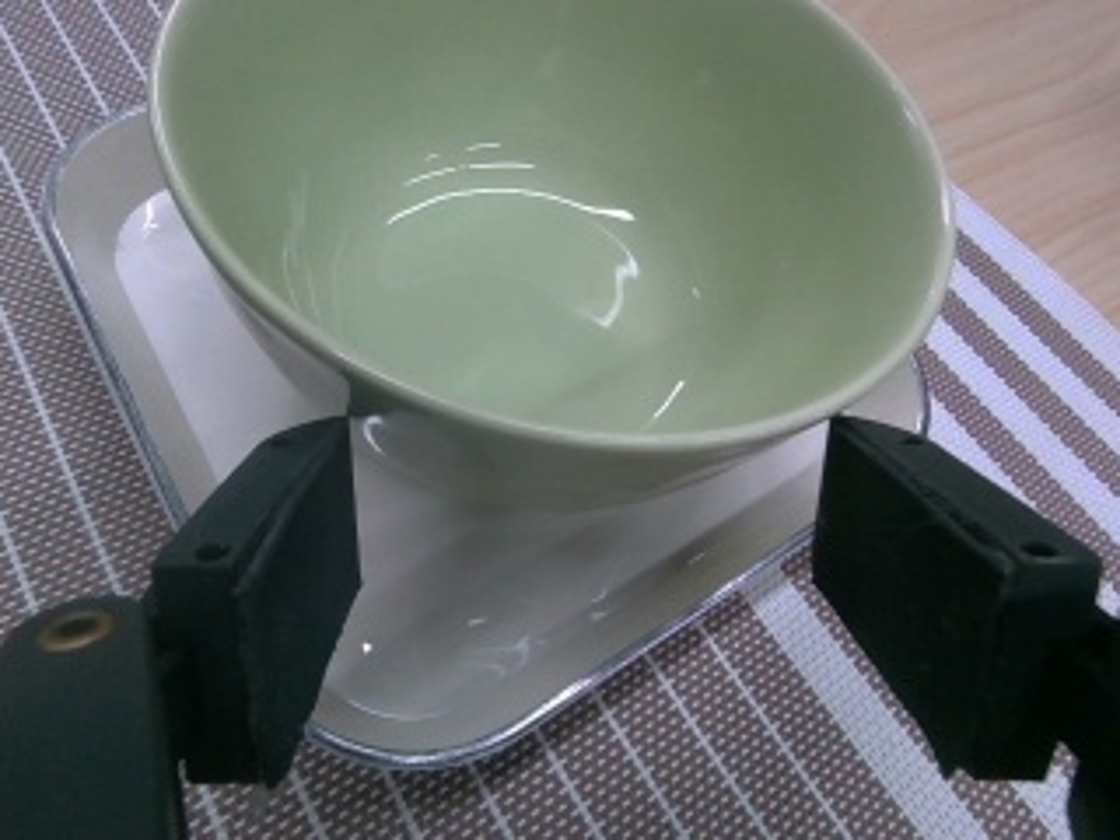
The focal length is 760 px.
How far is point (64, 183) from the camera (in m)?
0.16
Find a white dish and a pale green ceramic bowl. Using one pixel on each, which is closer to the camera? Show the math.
White dish: at (516, 603), depth ≈ 14.3 cm
Pale green ceramic bowl: at (568, 218), depth ≈ 17.4 cm
Compare the depths: 14.3 < 17.4
Closer: white dish
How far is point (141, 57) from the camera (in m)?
0.20
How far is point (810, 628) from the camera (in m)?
0.15
